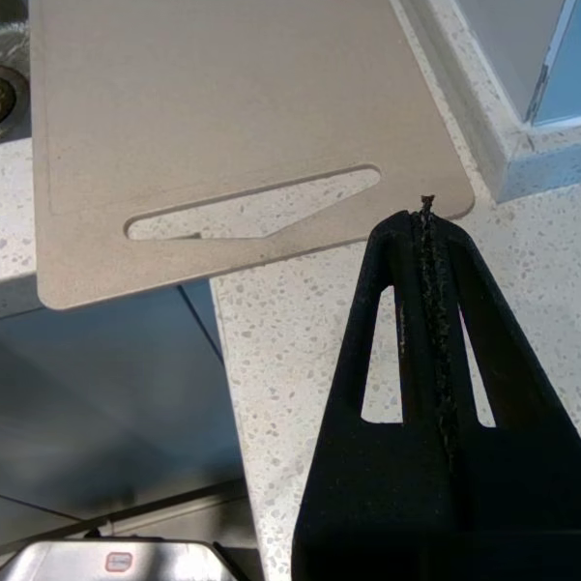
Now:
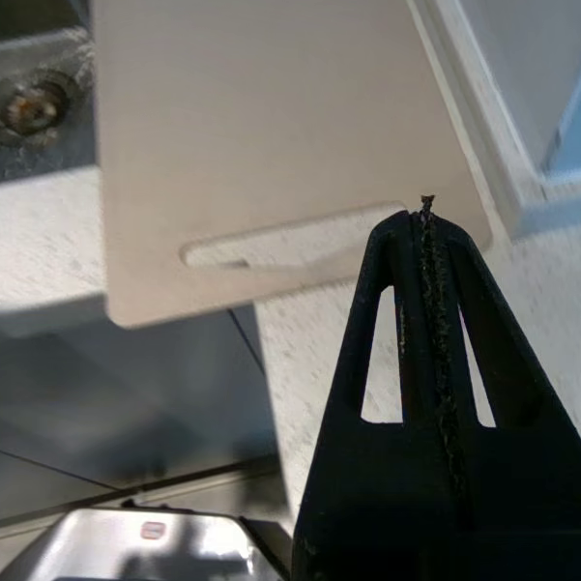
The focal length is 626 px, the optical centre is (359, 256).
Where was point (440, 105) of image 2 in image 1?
[412, 63]
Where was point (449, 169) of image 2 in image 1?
[422, 127]
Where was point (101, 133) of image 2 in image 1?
[35, 104]
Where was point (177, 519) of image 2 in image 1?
[145, 548]
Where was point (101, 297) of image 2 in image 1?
[32, 279]
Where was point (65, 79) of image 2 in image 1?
[12, 74]
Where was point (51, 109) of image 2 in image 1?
out of view
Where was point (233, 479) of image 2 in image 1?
[208, 504]
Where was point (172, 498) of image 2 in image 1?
[142, 527]
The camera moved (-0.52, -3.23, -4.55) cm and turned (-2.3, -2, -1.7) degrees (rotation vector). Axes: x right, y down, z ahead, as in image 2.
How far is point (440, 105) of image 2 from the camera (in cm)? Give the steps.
In image 1: (412, 63)
Lens distortion: small
Without the rotation = (412, 63) rotated by (2.3, 2, 1.7) degrees = (441, 36)
Shift in y = 36 - 105 = -69 px
Pixels from centre = 36 - 256 = -220 px
Depth = (focal length * move down - pixels from centre * move ahead) / shift = (626 * (-3.23) - (-220) * (-4.55)) / (-69) = (-2021.98 - 1001) / (-69) = -3022.98 / (-69) = 43.8 cm
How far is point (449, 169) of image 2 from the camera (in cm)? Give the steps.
In image 1: (422, 127)
Lens distortion: small
Without the rotation = (422, 127) rotated by (2.3, 2, 1.7) degrees = (449, 102)
Shift in y = 102 - 169 = -67 px
Pixels from centre = 102 - 256 = -154 px
Depth = (focal length * move down - pixels from centre * move ahead) / shift = (626 * (-3.23) - (-154) * (-4.55)) / (-67) = (-2021.98 - 700.7) / (-67) = -2722.68 / (-67) = 40.6 cm
